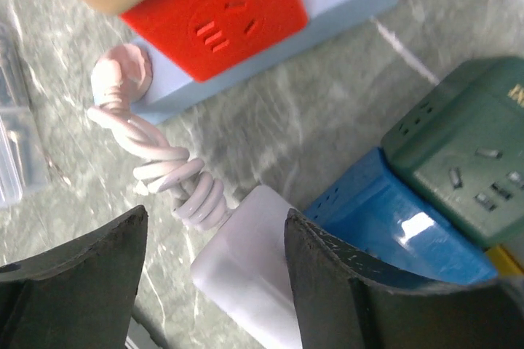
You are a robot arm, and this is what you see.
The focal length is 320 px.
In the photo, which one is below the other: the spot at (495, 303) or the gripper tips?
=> the spot at (495, 303)
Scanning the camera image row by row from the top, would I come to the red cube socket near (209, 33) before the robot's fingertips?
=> yes
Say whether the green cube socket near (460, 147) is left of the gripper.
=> no
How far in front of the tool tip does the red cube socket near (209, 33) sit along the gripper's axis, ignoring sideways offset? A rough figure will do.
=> about 4cm
